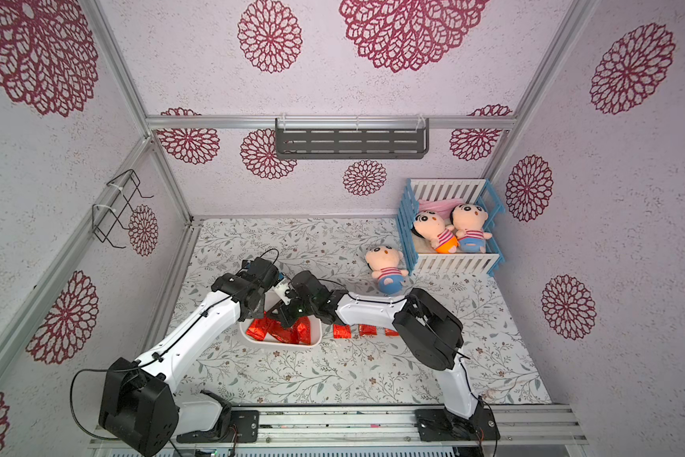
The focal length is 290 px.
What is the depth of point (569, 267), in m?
0.791
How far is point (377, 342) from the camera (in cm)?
90.4
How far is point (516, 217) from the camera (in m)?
0.994
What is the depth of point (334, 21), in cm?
75.7
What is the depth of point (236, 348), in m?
0.891
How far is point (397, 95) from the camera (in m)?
0.910
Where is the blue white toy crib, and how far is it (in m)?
(445, 226), 1.046 m
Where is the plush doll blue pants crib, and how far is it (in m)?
(470, 219), 1.017 m
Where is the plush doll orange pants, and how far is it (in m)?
(430, 224), 1.035 m
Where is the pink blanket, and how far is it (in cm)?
(445, 207), 112.2 cm
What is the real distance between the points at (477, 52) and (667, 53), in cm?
37.8
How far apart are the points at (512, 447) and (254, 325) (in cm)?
72.3
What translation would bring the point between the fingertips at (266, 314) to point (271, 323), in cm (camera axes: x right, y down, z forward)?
1.9, 2.4, -1.4
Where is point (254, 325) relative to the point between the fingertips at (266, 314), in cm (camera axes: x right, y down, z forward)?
-2.7, 2.5, -3.1
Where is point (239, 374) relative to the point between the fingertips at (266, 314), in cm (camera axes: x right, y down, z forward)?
-7.0, 16.6, -3.1
